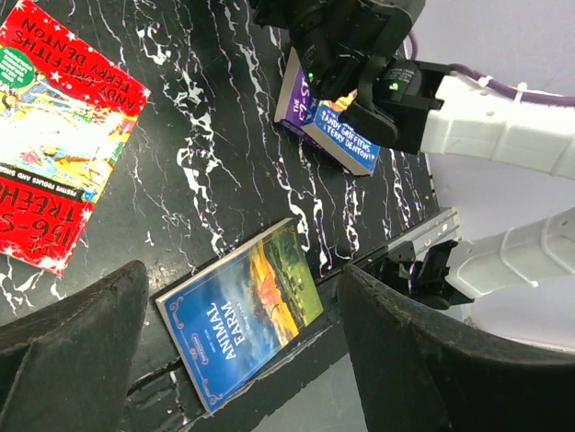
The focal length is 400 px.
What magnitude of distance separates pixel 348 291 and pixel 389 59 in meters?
0.277

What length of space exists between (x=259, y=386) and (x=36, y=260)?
12.01 inches

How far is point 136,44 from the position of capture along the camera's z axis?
400mm

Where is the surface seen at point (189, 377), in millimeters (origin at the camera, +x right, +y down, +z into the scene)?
(-107, 176, 423)

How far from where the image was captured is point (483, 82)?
14.46 inches

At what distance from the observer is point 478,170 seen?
823mm

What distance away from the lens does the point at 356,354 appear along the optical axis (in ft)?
0.411

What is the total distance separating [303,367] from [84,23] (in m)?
0.479

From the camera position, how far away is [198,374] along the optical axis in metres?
0.420

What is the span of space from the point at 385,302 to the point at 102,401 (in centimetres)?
7.7

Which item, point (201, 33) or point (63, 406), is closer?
point (63, 406)

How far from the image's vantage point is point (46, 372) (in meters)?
0.069

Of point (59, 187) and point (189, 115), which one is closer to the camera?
point (59, 187)

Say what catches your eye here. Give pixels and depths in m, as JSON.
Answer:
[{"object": "red book", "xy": [17, 133], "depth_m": 0.297}]

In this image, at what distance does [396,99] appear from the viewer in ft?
1.194

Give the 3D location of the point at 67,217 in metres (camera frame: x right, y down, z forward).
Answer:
(-0.189, 0.002, 0.325)

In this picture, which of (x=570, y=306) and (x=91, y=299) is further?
(x=570, y=306)

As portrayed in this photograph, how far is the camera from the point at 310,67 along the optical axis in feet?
1.251
